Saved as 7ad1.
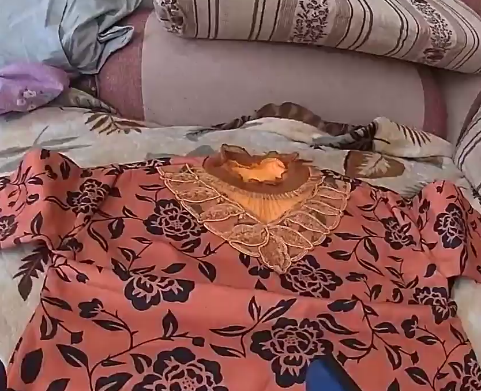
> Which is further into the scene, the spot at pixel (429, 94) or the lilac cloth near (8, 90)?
The spot at pixel (429, 94) lies farther out.
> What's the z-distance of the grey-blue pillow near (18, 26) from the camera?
Maybe 58.6 cm.
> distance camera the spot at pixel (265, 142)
63.1 cm from the camera.
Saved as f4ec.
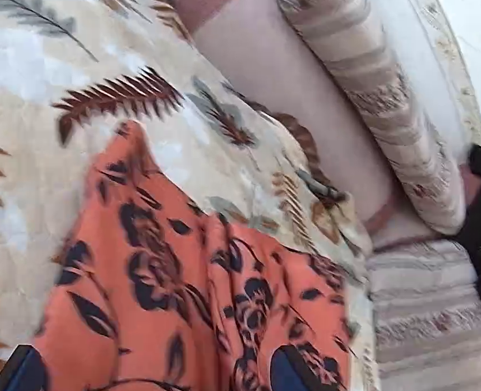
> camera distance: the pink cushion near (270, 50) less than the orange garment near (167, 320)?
Nope
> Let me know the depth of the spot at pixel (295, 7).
Looks like 57.4 cm.
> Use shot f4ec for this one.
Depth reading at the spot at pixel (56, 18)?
I'd estimate 27.1 cm.
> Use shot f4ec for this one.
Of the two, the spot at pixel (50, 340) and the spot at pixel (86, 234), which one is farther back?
That's the spot at pixel (86, 234).
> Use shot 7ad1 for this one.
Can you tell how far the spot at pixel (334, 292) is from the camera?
The depth is 36.6 cm.
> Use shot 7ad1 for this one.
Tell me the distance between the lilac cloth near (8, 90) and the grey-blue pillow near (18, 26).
~18.7 cm
